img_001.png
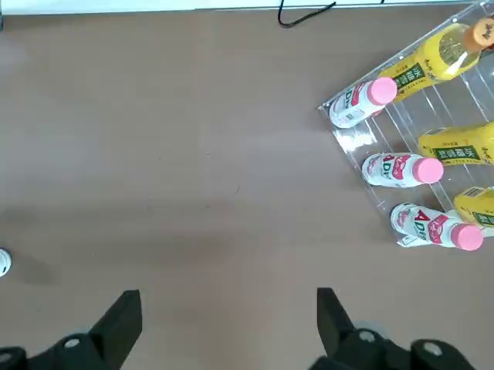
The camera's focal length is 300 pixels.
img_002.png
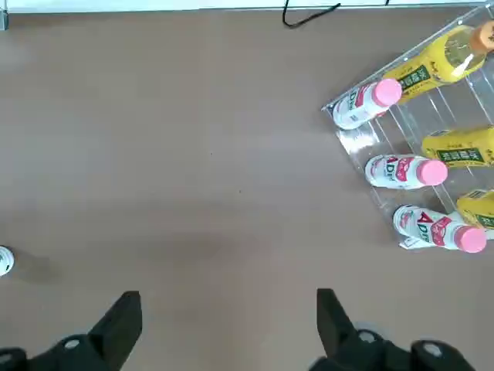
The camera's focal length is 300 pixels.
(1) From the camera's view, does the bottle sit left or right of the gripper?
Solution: right
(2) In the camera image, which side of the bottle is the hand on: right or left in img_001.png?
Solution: left
